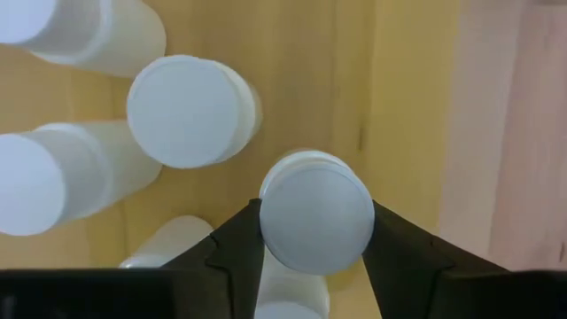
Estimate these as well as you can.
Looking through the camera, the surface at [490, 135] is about 16.1 centimeters away.
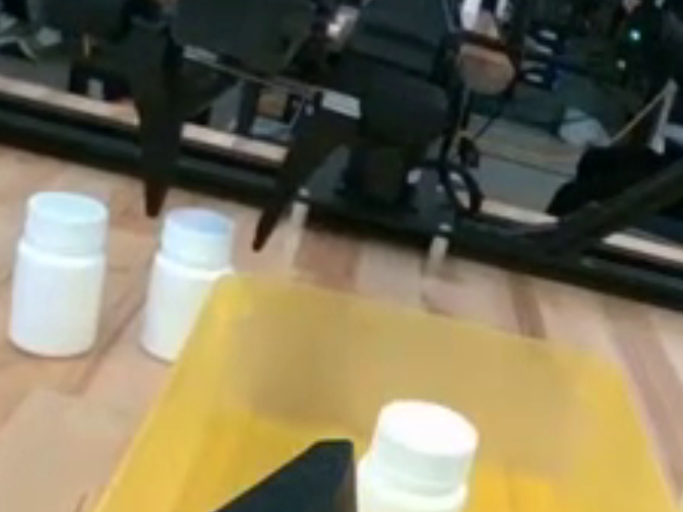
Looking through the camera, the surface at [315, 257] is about 68.6 centimeters away.
